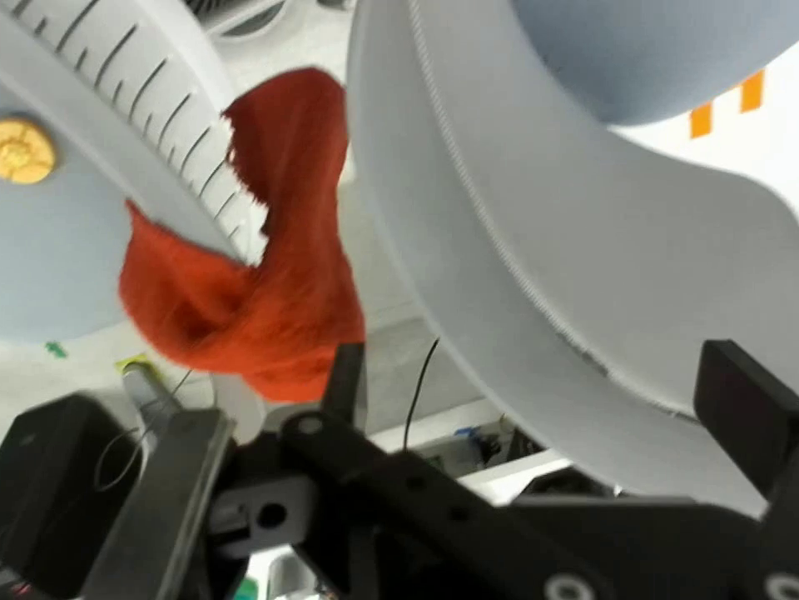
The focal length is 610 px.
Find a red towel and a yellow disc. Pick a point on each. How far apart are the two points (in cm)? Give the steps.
Red towel: pixel (247, 319), depth: about 32.5 cm
Yellow disc: pixel (17, 152), depth: about 68.6 cm
Gap across the image: about 40.3 cm
Depth gap = 68.6 - 32.5 = 36.1 cm
Distance = sqrt(gap across the image^2 + depth gap^2) = sqrt(40.3^2 + 36.1^2) = 54.1 cm
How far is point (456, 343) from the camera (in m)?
0.26
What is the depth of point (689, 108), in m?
0.68
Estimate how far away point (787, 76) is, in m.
1.25
